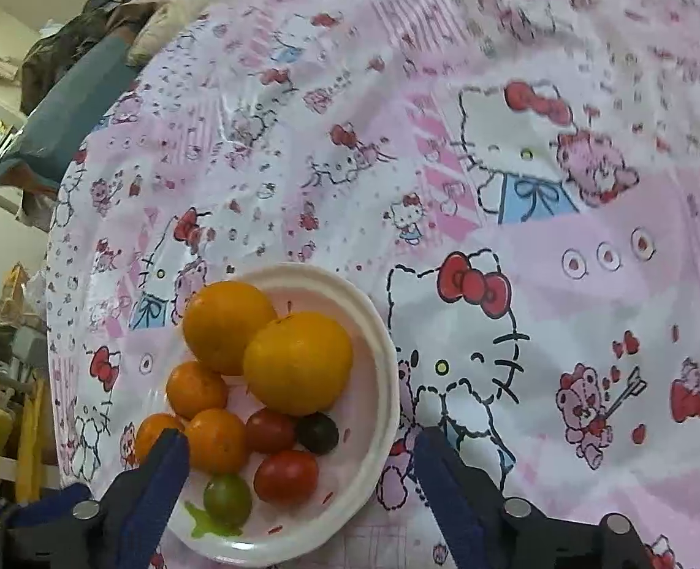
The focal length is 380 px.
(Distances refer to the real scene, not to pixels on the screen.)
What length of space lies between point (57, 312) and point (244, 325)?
0.357 m

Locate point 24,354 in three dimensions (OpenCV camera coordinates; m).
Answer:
(-1.604, 0.289, 1.341)

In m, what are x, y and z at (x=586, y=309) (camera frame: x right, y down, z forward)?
(0.121, 0.008, 0.165)

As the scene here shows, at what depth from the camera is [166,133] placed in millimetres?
433

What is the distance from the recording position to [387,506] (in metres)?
0.167

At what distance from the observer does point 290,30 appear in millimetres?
427

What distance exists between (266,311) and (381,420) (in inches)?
3.95

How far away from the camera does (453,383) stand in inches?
7.01

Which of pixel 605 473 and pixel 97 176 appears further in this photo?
pixel 97 176

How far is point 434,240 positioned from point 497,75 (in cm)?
16.5

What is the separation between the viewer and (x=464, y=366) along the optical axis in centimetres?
17.9

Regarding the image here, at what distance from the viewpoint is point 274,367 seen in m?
0.187

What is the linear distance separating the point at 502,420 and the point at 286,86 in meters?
0.375

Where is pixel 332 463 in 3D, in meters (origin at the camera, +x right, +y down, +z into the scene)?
(-0.008, 0.100, 0.197)

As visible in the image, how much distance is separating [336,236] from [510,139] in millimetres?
142

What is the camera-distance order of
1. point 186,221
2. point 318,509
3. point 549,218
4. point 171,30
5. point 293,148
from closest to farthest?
1. point 318,509
2. point 549,218
3. point 293,148
4. point 186,221
5. point 171,30

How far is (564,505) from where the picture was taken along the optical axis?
0.136 m

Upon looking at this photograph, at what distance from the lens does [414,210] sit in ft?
0.789

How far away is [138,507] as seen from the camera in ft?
0.212

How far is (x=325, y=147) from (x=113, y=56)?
0.630 m

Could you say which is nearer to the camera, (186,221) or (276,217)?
(276,217)

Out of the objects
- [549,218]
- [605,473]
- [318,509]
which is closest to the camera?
[605,473]

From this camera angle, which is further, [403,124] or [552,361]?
[403,124]
